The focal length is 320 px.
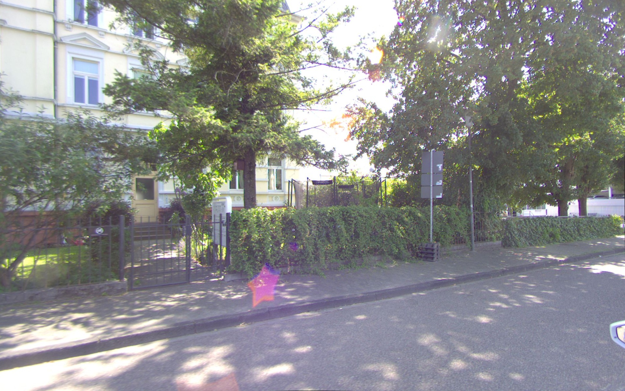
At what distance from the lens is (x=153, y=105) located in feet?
18.8

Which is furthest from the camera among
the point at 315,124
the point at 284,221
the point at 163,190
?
the point at 163,190

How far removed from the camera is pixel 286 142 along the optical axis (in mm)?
6501

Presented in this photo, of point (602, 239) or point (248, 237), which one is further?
point (602, 239)

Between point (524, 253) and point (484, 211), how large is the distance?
213cm

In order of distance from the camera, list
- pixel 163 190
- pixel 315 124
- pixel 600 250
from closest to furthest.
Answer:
pixel 315 124, pixel 600 250, pixel 163 190

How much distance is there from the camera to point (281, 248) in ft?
22.7

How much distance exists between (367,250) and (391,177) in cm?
688

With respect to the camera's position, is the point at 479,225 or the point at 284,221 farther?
the point at 479,225

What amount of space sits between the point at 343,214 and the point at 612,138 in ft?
45.5

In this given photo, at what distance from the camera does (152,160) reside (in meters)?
8.63

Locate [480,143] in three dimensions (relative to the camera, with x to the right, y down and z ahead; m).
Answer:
(5.51, -1.73, 10.68)

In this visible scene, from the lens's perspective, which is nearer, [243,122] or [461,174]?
[243,122]

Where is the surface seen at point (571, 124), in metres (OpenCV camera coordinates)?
(8.03, -2.20, 10.01)

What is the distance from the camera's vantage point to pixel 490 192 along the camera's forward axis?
1165cm

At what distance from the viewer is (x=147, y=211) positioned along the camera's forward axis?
16305mm

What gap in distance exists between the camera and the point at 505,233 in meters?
11.7

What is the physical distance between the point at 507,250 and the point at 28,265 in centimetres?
1444

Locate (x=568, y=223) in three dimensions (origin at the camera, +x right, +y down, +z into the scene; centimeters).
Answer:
(1124, 107, 1419)

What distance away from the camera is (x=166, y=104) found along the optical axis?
19.5 feet

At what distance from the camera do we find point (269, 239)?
681cm

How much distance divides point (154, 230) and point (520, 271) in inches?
578

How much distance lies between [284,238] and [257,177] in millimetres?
12563
